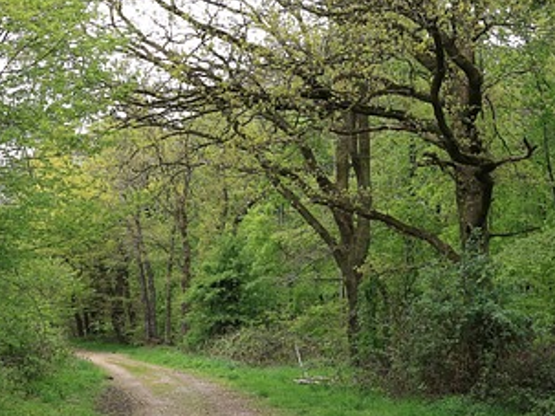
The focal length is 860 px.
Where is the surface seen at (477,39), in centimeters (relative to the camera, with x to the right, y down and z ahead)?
(359, -302, 1519)

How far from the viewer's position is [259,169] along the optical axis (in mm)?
17197

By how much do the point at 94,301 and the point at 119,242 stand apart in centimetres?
957

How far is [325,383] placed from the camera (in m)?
20.1

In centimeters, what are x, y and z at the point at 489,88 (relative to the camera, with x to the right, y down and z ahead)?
(447, -250, 1786)

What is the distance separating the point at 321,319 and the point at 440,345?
9425mm

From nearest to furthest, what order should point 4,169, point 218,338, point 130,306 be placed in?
point 4,169 < point 218,338 < point 130,306

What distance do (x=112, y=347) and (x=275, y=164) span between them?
32460 mm

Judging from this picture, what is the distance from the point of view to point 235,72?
14986mm

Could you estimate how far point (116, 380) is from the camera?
25.9 metres

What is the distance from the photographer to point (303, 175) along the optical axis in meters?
17.1

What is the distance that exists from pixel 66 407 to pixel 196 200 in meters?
19.9

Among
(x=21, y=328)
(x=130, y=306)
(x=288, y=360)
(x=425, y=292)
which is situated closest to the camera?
(x=21, y=328)

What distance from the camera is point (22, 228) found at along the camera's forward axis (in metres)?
12.0

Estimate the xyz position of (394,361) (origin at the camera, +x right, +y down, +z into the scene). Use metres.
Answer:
(2.31, 3.01, 17.18)

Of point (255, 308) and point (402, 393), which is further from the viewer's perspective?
point (255, 308)

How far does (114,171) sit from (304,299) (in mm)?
13641

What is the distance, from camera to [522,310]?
16390 mm

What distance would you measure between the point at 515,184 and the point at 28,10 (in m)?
12.8

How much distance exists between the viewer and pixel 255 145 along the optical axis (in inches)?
617

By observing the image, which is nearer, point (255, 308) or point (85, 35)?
point (85, 35)

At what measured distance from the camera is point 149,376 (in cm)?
2663

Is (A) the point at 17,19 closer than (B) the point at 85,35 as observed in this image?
Yes
